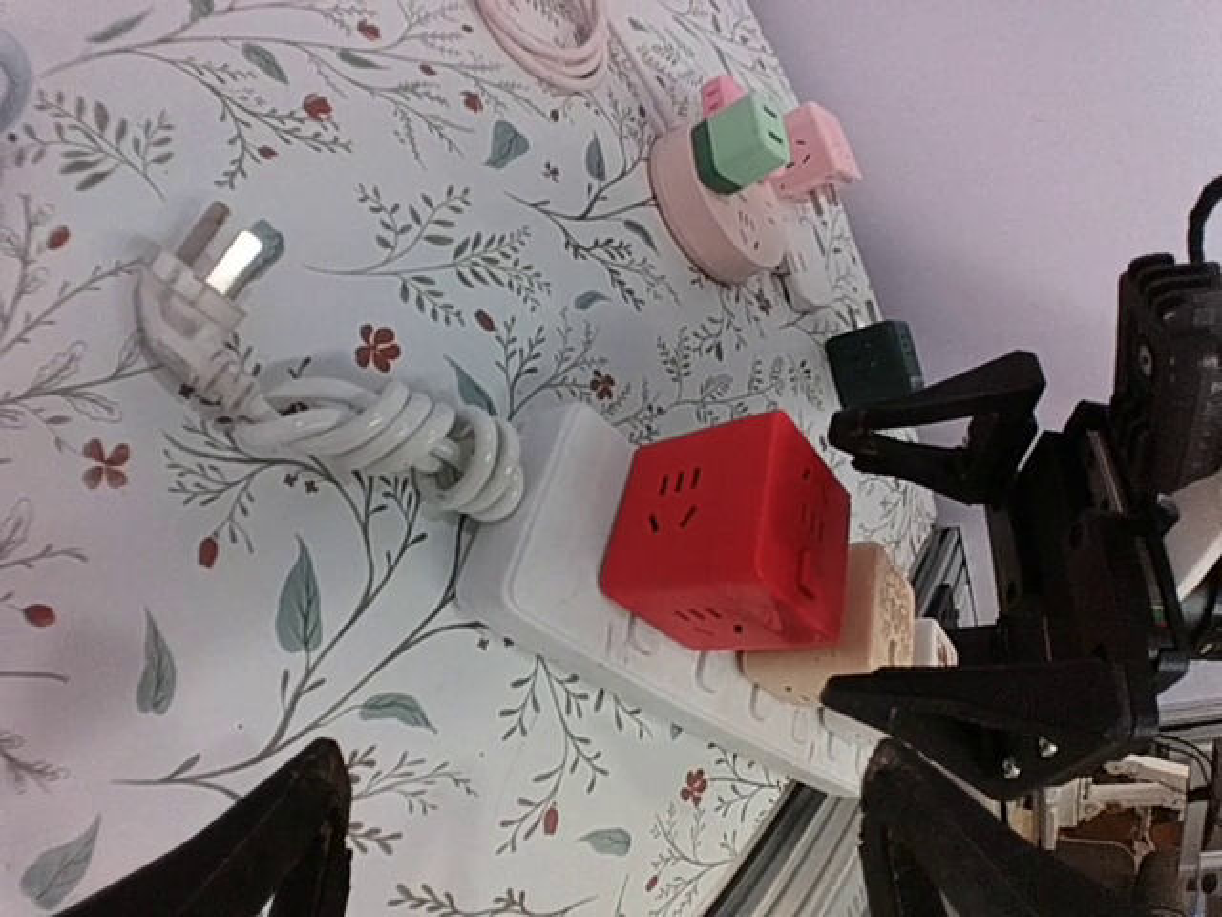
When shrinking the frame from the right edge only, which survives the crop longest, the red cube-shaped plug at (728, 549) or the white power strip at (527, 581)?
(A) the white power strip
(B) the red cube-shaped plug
A

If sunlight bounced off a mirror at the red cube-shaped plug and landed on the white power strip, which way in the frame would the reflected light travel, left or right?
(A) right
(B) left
B

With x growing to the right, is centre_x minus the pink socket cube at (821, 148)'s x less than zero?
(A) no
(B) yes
B

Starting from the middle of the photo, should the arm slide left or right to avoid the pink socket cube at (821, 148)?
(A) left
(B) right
A

